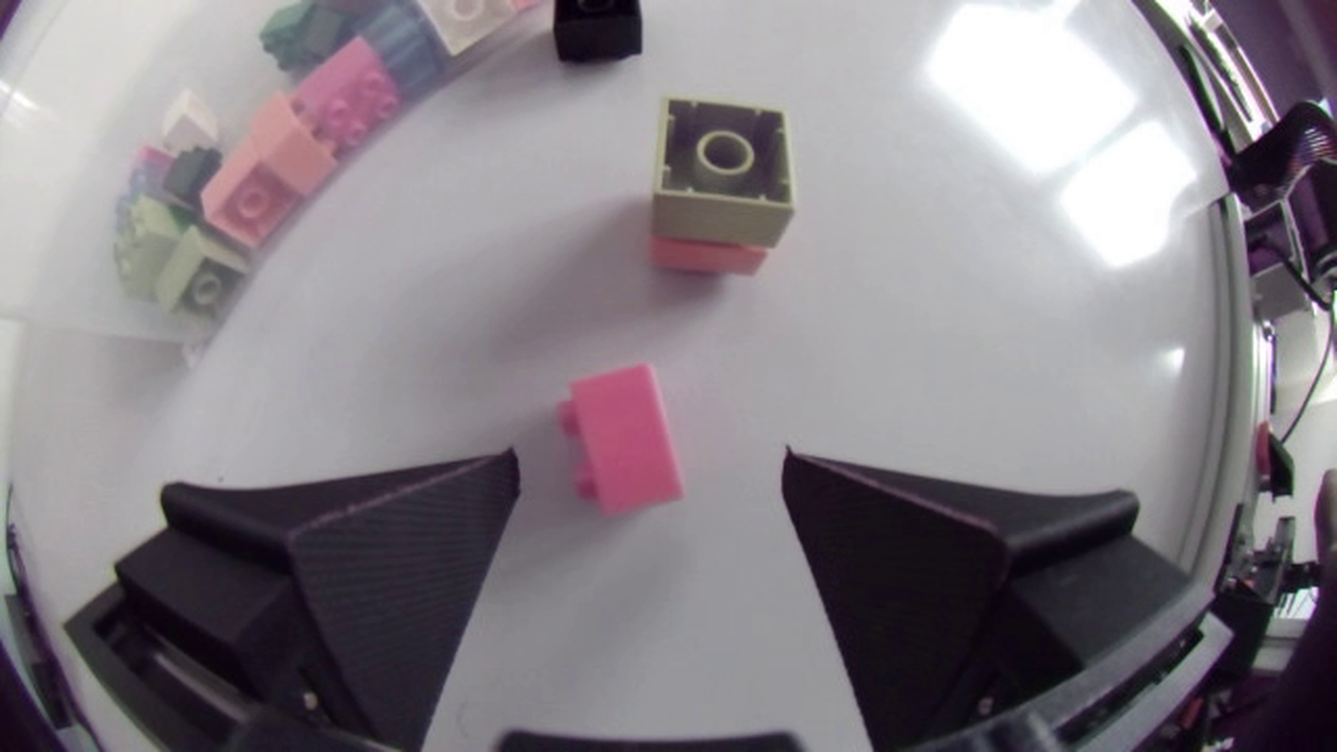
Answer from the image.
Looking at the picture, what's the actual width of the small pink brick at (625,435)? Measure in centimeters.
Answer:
~2.1 centimetres
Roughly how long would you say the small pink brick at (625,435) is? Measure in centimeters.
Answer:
~3.1 centimetres
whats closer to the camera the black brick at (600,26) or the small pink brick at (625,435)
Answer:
The small pink brick
